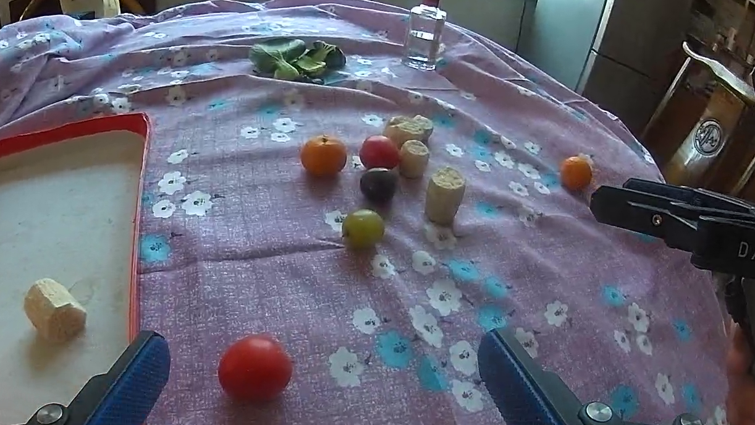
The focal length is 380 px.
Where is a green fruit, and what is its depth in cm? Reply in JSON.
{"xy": [362, 227], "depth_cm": 24.1}
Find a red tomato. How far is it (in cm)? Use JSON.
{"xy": [254, 368], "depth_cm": 16.1}
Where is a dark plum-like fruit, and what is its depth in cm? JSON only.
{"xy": [379, 183], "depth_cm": 27.9}
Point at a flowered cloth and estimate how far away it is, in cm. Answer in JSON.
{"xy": [443, 418], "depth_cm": 16.9}
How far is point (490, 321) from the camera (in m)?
0.218
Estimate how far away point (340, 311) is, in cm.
21.7
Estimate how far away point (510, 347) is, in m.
0.090
